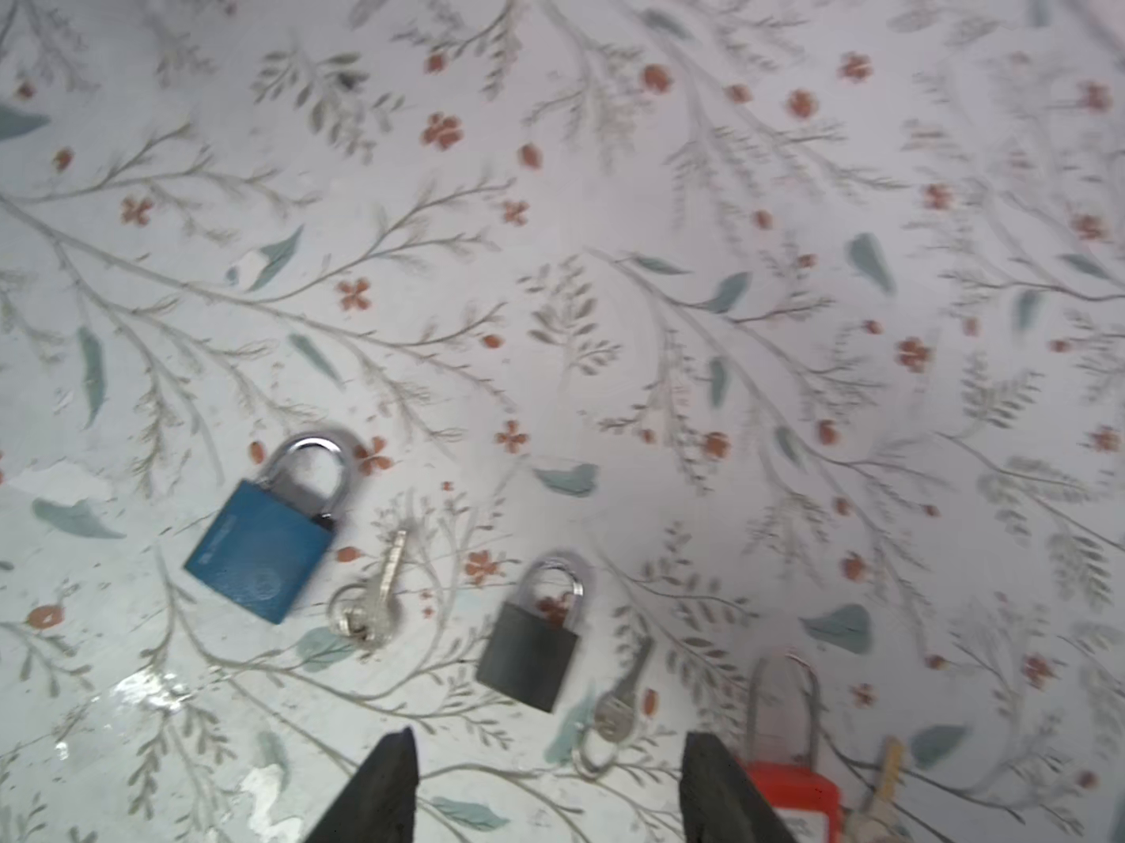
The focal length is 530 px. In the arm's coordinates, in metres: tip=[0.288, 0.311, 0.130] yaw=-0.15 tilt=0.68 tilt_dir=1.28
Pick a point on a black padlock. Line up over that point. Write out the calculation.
Black padlock: pixel (528, 657)
Going straight down, the gripper lands at: (514, 667)
Error right in the picture ≈ 0.006 m
Error up in the picture ≈ 0.003 m
Picture right, in the arm's axes = (cos(yaw), sin(yaw)) = (cos(-0.15), sin(-0.15)) = (0.989, -0.149)
Picture up, in the arm's axes = (-sin(yaw), cos(yaw)) = (0.149, 0.989)
Move = error right × picture right + error up × picture up = 0.006 × (0.989, -0.149) + 0.003 × (0.149, 0.989) = (0.006, 0.002) m
Target = tip + move = (0.288, 0.311) + (0.006, 0.002) = (0.294, 0.313) m
Distance to move = √(0.006² + 0.002²) = 0.006 m
Lined up before moving (within 0.02 m)? 0.006 < 0.02, so yes
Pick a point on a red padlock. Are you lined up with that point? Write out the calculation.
Red padlock: pixel (802, 792)
Going straight down, the gripper lands at: (514, 667)
Error right in the picture ≈ 0.104 m
Error up in the picture ≈ -0.042 m
Picture right, in the arm's axes = (cos(yaw), sin(yaw)) = (cos(-0.15), sin(-0.15)) = (0.989, -0.149)
Picture up, in the arm's axes = (-sin(yaw), cos(yaw)) = (0.149, 0.989)
Move = error right × picture right + error up × picture up = 0.104 × (0.989, -0.149) + (-0.042) × (0.149, 0.989) = (0.097, -0.057) m
Target = tip + move = (0.288, 0.311) + (0.097, -0.057) = (0.385, 0.254) m
Distance to move = √(0.097² + (-0.057)²) = 0.113 m
Lined up (within 0.02 m)? 0.113 ≥ 0.02, so no
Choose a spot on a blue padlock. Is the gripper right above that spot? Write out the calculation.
Blue padlock: pixel (264, 545)
Going straight down, the gripper lands at: (514, 667)
Error right in the picture ≈ -0.087 m
Error up in the picture ≈ 0.040 m
Picture right, in the arm's axes = (cos(yaw), sin(yaw)) = (cos(-0.15), sin(-0.15)) = (0.989, -0.149)
Picture up, in the arm's axes = (-sin(yaw), cos(yaw)) = (0.149, 0.989)
Move = error right × picture right + error up × picture up = -0.087 × (0.989, -0.149) + 0.040 × (0.149, 0.989) = (-0.080, 0.053) m
Target = tip + move = (0.288, 0.311) + (-0.080, 0.053) = (0.208, 0.364) m
Distance to move = √((-0.080)² + 0.053²) = 0.096 m
Lined up (within 0.02 m)? 0.096 ≥ 0.02, so no
